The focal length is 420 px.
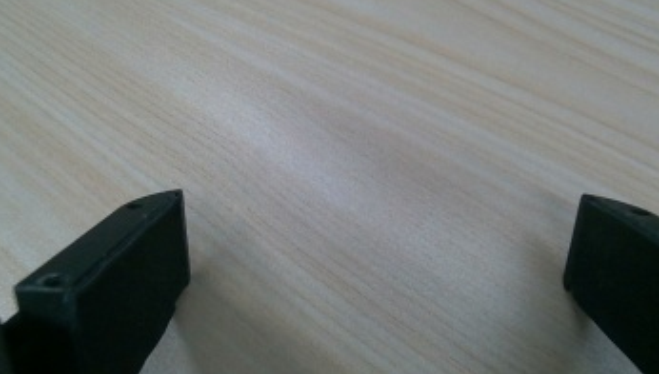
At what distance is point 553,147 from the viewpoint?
115 millimetres

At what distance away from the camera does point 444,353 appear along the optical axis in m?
0.092

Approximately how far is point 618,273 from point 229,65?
0.373 feet

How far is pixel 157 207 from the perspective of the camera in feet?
0.231

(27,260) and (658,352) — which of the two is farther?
(27,260)

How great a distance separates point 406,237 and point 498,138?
0.133 ft

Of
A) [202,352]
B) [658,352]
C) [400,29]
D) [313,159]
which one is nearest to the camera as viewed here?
[658,352]

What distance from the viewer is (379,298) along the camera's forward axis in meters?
0.098

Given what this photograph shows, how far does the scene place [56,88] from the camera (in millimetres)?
126

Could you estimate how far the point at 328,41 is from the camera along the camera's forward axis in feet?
0.438

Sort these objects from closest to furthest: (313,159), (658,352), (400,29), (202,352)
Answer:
1. (658,352)
2. (202,352)
3. (313,159)
4. (400,29)

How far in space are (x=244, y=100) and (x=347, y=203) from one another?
45 mm

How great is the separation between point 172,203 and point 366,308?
0.051 meters

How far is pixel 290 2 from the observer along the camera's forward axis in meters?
0.141

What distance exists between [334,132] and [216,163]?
0.112 feet

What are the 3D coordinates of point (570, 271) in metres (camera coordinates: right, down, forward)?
(0.056, 0.020, 0.095)

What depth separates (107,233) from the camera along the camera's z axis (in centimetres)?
6.2

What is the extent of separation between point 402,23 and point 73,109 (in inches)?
4.19

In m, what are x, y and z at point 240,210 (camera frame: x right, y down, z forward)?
(-0.023, 0.006, 0.108)

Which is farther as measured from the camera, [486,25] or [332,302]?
[486,25]

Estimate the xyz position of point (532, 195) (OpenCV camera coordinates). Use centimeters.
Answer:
(5.4, 0.2, 10.9)

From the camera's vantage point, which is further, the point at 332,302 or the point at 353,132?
the point at 353,132

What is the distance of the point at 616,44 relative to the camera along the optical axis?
0.427 feet
